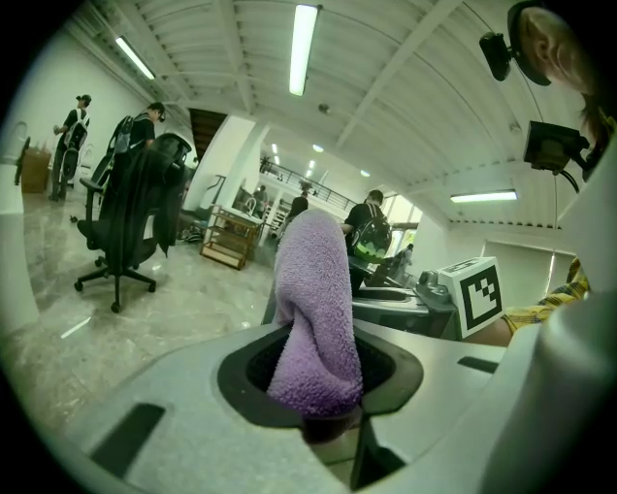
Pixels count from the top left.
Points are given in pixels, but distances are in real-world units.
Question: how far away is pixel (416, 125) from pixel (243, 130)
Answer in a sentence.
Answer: The distance from pixel (243, 130) to pixel (416, 125) is 3.54 metres.

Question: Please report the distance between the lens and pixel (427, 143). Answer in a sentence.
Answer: The range from the camera to pixel (427, 143) is 1.53 metres.

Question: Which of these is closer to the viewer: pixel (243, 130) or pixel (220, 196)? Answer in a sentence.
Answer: Pixel (243, 130) and pixel (220, 196) differ in depth, and the closer of them is pixel (220, 196).

